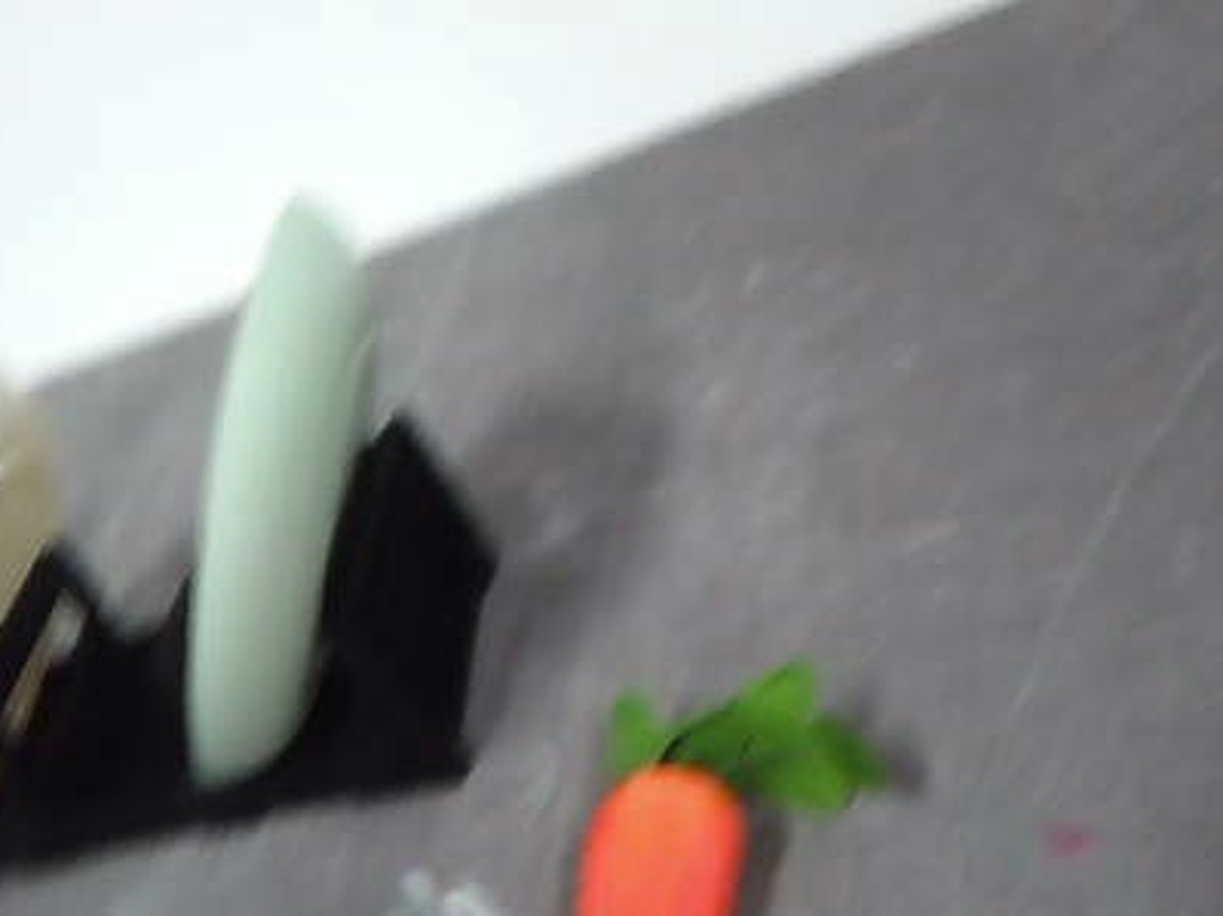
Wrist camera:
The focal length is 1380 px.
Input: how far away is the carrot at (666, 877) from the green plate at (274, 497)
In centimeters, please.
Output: 14.5 cm
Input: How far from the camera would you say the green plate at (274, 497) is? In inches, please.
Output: 14.7 in
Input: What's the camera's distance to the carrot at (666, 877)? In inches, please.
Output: 13.9 in
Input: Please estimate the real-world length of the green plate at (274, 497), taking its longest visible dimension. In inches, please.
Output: 6.9 in
